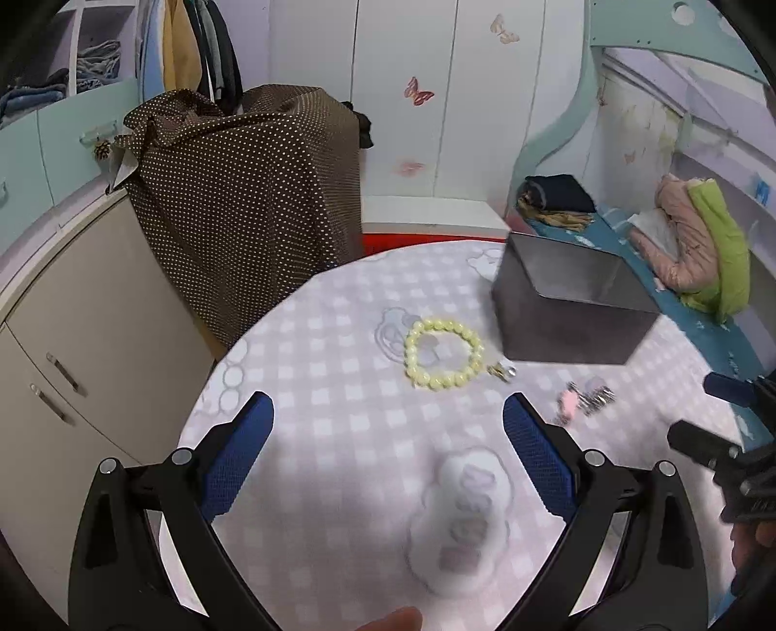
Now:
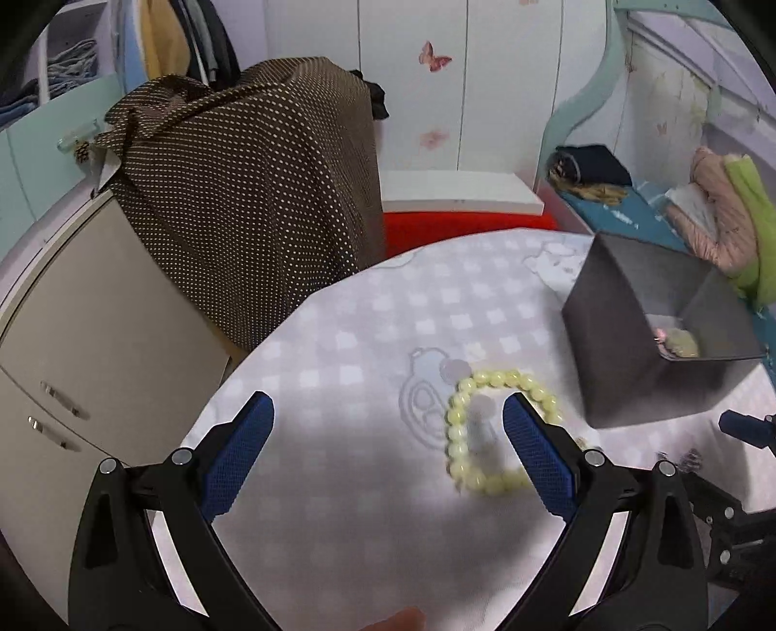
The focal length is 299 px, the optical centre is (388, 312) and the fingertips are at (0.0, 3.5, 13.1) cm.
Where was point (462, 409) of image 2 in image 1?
[415, 338]
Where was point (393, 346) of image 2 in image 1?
[371, 304]
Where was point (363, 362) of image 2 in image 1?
[350, 313]
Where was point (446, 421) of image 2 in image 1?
[405, 346]
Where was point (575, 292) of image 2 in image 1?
[498, 276]
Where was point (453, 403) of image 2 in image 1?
[409, 335]
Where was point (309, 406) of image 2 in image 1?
[315, 336]
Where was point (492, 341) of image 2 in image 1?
[437, 305]
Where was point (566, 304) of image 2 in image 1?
[493, 285]
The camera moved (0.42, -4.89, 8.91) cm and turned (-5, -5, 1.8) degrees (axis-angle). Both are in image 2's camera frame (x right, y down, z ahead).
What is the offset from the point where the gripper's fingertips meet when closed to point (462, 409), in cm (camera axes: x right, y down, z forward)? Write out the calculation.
Match in image 1: (415, 338)
Lens distortion: small
Without the rotation = (415, 338) rotated by (5, 5, -1.8) degrees = (442, 311)
Shift in y = 311 - 409 = -98 px
Pixels from centre = 311 - 312 = -1 px
Depth = (focal length * move down - pixels from centre * move ahead) / shift = (299 * (-4.89) - (-1) * 8.91) / (-98) = (-1462.11 - (-8.91)) / (-98) = -1453.2 / (-98) = 14.8 cm
Right of the camera ~ 3.9 cm
Down from the camera ~ 5.1 cm
From the fingertips = (right, down, depth) - fingertips = (3.9, 5.1, 14.8) - (0.0, 3.5, 13.1) = (3.9, 1.6, 1.7) cm
Would the fingertips close on that exact spot? no
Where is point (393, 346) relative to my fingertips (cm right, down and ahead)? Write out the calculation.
Match in image 1: (371, 304)
Lens distortion: small
Without the rotation = (371, 304) rotated by (5, 5, -1.8) degrees = (396, 278)
Shift in y = 278 - 346 = -68 px
Pixels from centre = 278 - 312 = -34 px
Depth = (focal length * move down - pixels from centre * move ahead) / shift = (299 * (-4.89) - (-34) * 8.91) / (-68) = (-1462.11 - (-302.94)) / (-68) = -1159.17 / (-68) = 17.0 cm
Right of the camera = (x - centre x) * depth / focal length = (393 - 388) * 17.0 / 299 = 0.3 cm
Down from the camera = (y - centre y) * depth / focal length = (346 - 312) * 17.0 / 299 = 1.9 cm
From the fingertips = (right, down, depth) - fingertips = (0.3, 1.9, 17.0) - (0.0, 3.5, 13.1) = (0.3, -1.6, 3.9) cm
Would the fingertips close on that exact spot? no
